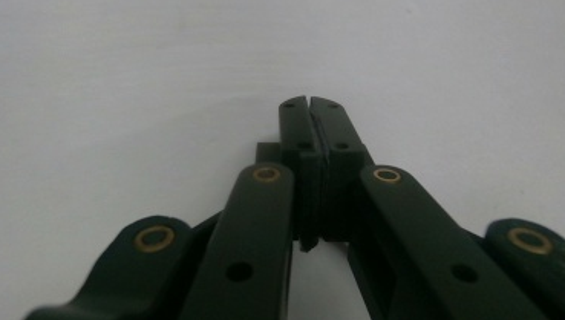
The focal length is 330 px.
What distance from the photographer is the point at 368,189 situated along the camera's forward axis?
75 mm

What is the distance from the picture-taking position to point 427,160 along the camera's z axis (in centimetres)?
11.6

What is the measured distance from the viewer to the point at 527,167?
11.8cm

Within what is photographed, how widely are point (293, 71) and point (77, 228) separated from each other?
0.284ft

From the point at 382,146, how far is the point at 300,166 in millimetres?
45

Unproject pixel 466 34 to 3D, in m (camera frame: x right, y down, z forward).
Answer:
(0.072, -0.049, 0.129)

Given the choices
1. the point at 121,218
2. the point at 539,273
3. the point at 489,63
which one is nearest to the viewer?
the point at 539,273

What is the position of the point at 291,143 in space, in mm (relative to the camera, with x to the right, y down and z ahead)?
(2, -4, 85)

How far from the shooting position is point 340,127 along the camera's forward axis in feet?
0.298

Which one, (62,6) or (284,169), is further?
(62,6)

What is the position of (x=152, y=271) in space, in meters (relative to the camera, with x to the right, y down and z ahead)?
(-0.022, 0.019, 0.056)

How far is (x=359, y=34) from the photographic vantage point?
125mm

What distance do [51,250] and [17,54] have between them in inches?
2.64

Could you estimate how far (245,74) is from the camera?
0.117 metres

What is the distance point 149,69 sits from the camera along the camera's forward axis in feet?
0.375

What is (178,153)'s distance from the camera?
0.109 m

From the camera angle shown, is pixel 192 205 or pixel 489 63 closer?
pixel 192 205

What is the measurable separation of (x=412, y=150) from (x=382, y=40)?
44mm

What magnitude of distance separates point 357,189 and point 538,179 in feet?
0.269

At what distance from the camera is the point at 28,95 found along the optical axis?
109mm

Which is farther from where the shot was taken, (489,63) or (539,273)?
(489,63)

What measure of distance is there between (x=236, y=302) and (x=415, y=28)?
0.399 ft

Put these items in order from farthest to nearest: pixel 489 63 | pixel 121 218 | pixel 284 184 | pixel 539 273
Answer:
pixel 489 63 > pixel 121 218 > pixel 284 184 > pixel 539 273
